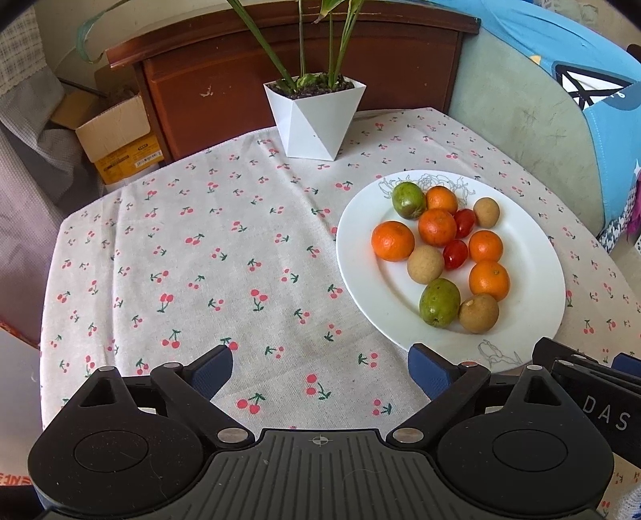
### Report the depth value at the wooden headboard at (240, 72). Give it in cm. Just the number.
27.1

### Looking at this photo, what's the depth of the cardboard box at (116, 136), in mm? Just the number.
346

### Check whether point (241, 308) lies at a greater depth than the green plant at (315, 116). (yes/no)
no

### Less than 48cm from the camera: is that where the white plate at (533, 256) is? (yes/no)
yes

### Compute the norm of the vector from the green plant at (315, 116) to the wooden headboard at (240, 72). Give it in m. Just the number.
0.112

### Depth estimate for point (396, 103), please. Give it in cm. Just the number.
38.4

